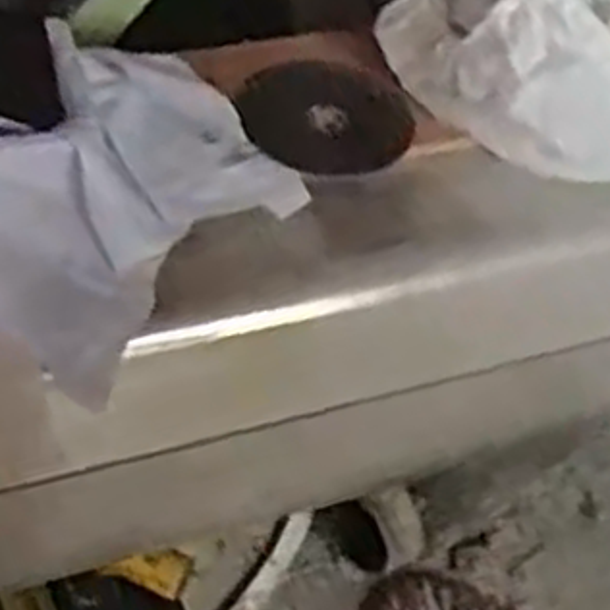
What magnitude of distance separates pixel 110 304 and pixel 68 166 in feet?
0.27

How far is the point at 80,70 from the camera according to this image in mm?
818

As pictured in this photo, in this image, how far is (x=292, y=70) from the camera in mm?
882

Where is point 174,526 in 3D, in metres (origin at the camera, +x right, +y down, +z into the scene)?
(-0.079, 0.133, 0.815)

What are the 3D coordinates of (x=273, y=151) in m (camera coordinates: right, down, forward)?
(-0.020, -0.094, 0.832)

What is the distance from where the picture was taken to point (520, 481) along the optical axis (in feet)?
3.60

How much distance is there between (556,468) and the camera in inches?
43.55

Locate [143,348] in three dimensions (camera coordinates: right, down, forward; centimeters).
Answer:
(-9.1, 2.5, 76.6)

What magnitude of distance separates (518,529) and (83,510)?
424 mm

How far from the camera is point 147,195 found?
77.4 centimetres

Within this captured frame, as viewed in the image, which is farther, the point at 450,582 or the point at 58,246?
the point at 450,582

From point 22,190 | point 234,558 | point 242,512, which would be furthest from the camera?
point 234,558

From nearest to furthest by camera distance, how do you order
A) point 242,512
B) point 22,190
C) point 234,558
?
point 22,190 → point 242,512 → point 234,558

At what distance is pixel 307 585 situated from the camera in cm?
102.9

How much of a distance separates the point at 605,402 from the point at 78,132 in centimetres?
38.3

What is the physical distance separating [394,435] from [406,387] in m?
0.03

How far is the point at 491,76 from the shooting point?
794 mm

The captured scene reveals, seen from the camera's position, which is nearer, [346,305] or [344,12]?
[346,305]

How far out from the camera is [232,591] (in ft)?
3.33

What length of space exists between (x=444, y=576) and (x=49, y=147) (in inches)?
18.93

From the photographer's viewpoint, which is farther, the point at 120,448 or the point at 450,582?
the point at 450,582

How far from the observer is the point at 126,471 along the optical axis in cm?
77.6

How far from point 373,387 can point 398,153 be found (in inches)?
5.62
